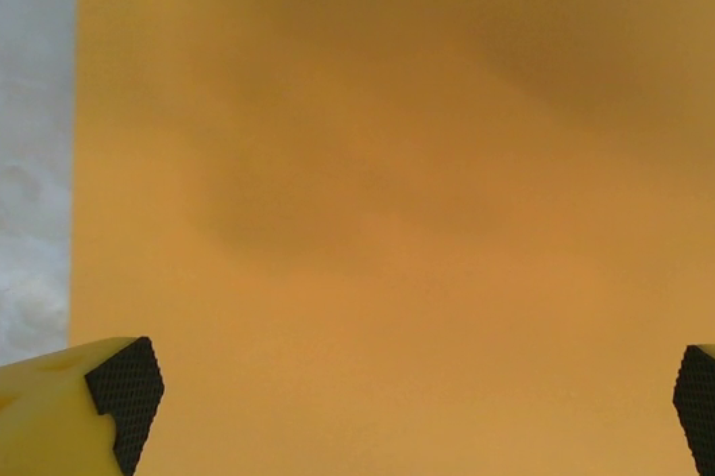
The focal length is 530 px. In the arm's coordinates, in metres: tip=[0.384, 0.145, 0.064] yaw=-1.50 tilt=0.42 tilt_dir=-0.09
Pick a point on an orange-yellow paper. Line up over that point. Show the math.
Orange-yellow paper: at (429, 175)
Where the gripper would land: (403, 291)
Gap right in the picture ≈ 0.007 m
Gap up in the picture ≈ 0.032 m
Picture right, in the arm's axes = (cos(yaw), sin(yaw)) = (cos(-1.50), sin(-1.50)) = (0.071, -0.997)
Picture up, in the arm's axes = (-sin(yaw), cos(yaw)) = (0.997, 0.071)
Move = gap right × picture right + gap up × picture up = 0.007 × (0.071, -0.997) + 0.032 × (0.997, 0.071) = (0.032, -0.005) m
Goal = tip + move = (0.384, 0.145) + (0.032, -0.005) = (0.416, 0.140) m
Length of the move = √(0.032² + (-0.005)²) = 0.032 m
Lined up before moving (within 0.02 m)? 0.032 ≥ 0.02, so no
